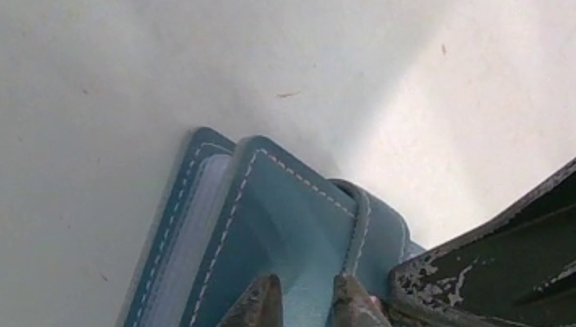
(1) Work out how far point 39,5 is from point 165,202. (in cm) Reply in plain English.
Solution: The 3D distance between point 39,5 and point 165,202 comes to 4.8cm.
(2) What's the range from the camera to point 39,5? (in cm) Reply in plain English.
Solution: In this image, the depth of point 39,5 is roughly 13.7cm.
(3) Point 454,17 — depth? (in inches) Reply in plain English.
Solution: From the viewpoint of this photo, point 454,17 is 9.5in away.
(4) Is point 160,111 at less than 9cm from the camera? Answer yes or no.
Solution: no
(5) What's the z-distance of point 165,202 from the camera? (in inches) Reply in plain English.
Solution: Point 165,202 is at a depth of 6.1in.
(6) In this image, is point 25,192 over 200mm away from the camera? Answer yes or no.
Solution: no
